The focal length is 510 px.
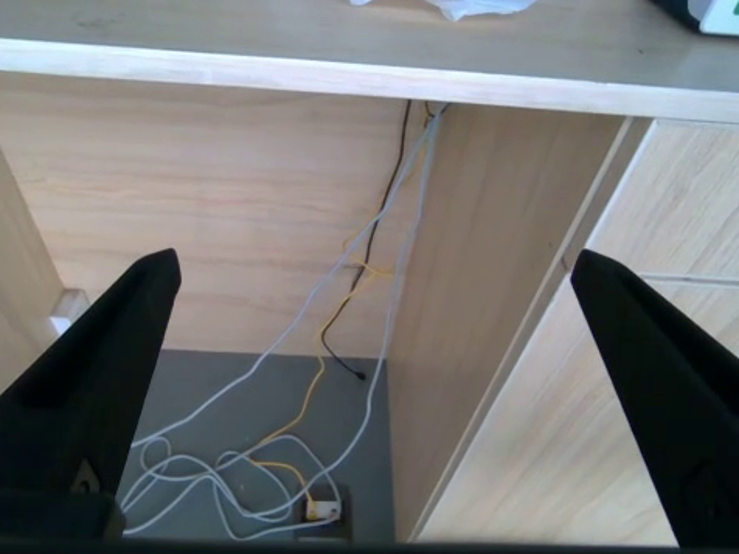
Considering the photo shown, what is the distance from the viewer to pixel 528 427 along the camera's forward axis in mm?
566

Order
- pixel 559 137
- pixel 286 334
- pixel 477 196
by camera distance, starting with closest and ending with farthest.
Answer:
pixel 559 137, pixel 477 196, pixel 286 334

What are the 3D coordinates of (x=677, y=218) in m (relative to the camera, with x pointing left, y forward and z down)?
(-0.205, 0.355, -0.039)

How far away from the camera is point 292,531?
1035 millimetres

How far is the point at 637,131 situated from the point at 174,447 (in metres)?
1.090

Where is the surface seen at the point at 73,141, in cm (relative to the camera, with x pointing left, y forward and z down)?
(50.7, 86.6, -23.1)

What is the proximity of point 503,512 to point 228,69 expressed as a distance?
72.1cm

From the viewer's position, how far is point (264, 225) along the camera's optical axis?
1.000 m

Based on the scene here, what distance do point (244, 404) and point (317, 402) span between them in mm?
169

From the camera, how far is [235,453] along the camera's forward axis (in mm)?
1109

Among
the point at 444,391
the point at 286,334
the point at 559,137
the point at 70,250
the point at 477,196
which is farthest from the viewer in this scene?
the point at 286,334

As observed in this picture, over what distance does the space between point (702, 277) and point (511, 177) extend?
0.198 meters

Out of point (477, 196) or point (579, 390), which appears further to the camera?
point (477, 196)

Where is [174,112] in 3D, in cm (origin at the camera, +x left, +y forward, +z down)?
(31.7, 83.2, -26.8)

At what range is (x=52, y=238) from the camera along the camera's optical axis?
3.333 feet

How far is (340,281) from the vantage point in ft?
3.634

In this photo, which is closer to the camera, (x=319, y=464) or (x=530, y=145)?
(x=530, y=145)

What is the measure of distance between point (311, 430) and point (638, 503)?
0.661 m

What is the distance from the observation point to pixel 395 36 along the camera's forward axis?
12.15 inches

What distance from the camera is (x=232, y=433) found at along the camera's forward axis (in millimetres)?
1137

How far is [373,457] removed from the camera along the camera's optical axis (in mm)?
1133

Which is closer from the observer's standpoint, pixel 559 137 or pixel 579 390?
pixel 559 137

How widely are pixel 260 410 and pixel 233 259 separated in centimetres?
36.2
